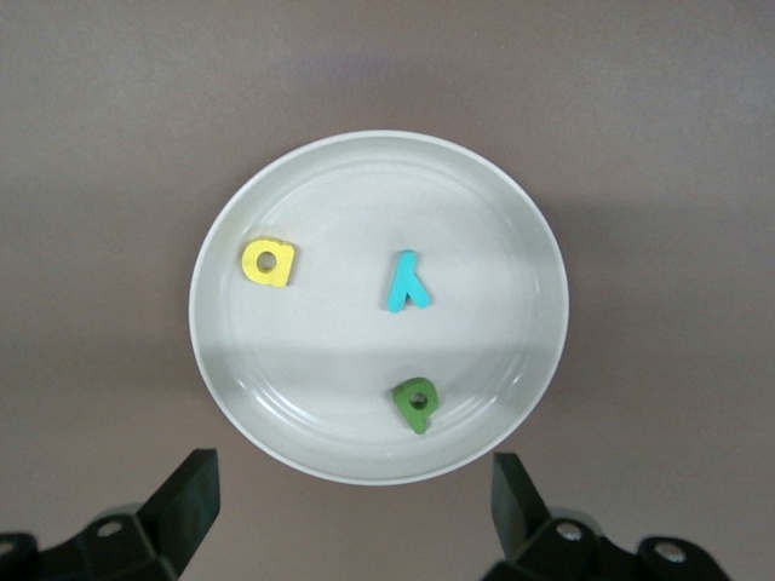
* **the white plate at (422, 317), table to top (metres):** 0.025
